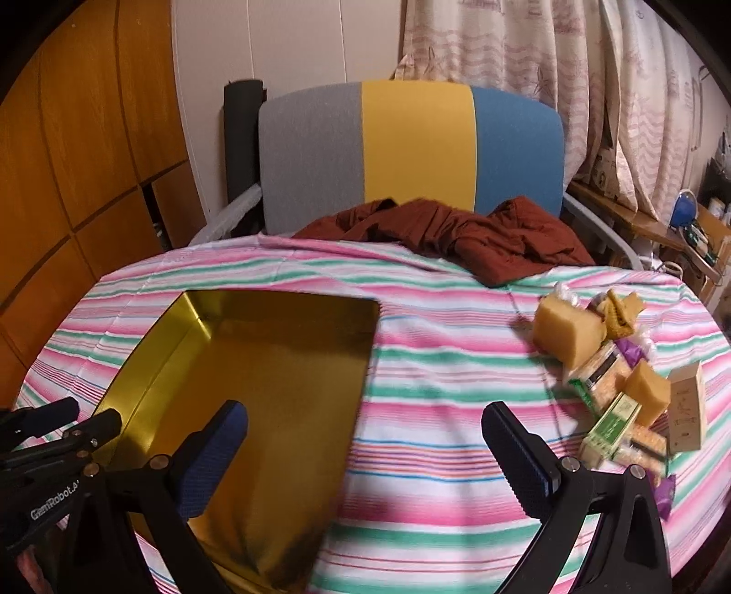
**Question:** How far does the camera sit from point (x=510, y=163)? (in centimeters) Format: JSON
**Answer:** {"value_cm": 74.9}

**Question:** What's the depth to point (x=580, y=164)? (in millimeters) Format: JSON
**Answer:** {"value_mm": 810}

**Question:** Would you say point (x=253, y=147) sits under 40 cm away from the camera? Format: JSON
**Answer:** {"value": false}

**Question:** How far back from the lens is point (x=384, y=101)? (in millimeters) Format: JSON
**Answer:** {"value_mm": 703}

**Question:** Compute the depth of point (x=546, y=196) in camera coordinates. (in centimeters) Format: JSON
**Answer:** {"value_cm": 79.2}

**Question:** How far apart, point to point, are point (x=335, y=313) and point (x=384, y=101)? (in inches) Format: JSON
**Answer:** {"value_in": 31.9}

